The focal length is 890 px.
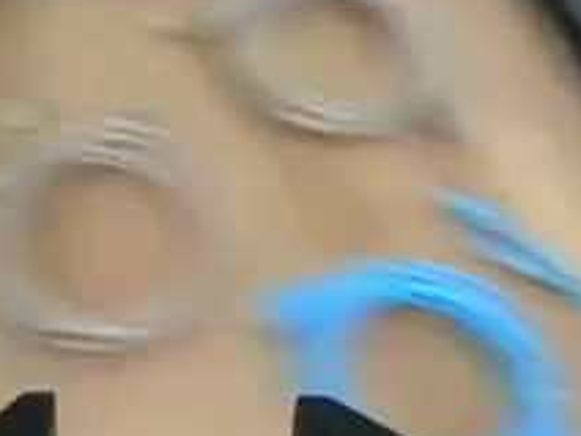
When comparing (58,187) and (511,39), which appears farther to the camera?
(511,39)

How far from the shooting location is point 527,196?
1.899 ft

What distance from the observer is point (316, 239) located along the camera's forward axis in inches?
20.47

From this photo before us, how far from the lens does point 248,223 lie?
1.682 feet

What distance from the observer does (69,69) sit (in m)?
0.535

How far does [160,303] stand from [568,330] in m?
0.230

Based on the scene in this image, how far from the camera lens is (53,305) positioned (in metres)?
0.450

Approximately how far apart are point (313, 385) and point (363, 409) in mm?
28

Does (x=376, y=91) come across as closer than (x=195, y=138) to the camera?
No

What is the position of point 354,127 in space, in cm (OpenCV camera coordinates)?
(3.6, -5.5, 56.9)

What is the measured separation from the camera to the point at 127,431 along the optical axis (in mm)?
428

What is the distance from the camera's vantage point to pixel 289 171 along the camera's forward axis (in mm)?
540

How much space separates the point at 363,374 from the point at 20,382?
0.589ft

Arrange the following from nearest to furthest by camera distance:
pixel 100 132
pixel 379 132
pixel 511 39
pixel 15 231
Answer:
1. pixel 15 231
2. pixel 100 132
3. pixel 379 132
4. pixel 511 39

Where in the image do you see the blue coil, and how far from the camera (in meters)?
[420,379], 0.492 meters

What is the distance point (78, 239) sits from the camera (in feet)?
1.562

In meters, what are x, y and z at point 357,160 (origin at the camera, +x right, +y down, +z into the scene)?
(0.037, -0.034, 0.558)

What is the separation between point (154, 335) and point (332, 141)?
0.175 meters
